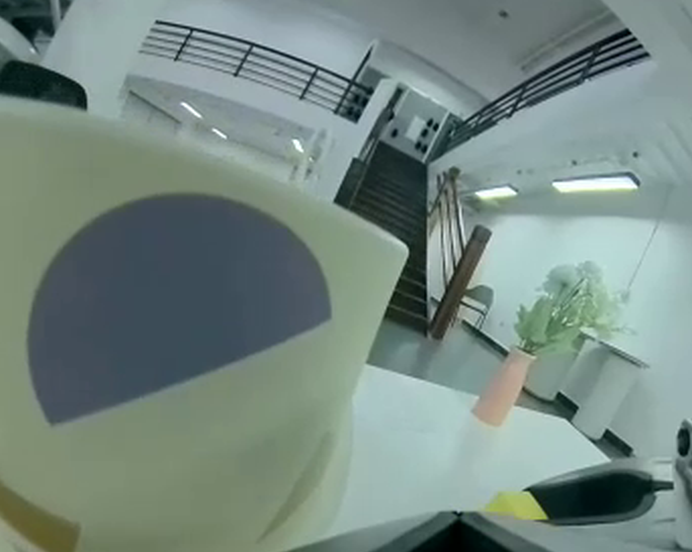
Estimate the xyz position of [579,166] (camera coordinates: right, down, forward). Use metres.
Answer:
(2.442, -1.405, 2.805)

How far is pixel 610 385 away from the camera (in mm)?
1577

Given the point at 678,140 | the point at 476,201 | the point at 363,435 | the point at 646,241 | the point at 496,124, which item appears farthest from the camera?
the point at 476,201

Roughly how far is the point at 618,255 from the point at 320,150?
3215 millimetres

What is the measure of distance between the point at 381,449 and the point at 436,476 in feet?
0.201

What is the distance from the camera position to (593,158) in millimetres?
2543

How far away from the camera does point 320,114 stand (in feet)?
18.476

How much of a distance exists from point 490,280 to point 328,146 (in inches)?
113.49

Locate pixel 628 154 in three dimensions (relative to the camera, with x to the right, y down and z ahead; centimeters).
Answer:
(247.7, -137.5, 212.7)

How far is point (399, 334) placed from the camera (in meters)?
2.697

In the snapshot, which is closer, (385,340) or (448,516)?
(448,516)

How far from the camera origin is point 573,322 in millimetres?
336

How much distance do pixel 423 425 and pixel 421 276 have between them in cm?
340.4

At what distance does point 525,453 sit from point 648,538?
32.2 cm

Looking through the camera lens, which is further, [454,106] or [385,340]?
[454,106]

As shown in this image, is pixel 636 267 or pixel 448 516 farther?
pixel 636 267

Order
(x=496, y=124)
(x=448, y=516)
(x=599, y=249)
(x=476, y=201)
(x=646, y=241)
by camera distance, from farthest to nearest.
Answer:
(x=476, y=201)
(x=496, y=124)
(x=599, y=249)
(x=646, y=241)
(x=448, y=516)

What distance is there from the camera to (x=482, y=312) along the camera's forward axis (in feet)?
13.395

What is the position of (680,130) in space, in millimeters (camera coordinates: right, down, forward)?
(2338, -1379, 1446)

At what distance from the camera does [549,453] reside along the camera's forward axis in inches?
13.23

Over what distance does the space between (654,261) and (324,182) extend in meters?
3.135

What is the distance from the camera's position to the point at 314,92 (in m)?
6.030

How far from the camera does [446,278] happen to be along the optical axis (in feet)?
10.938
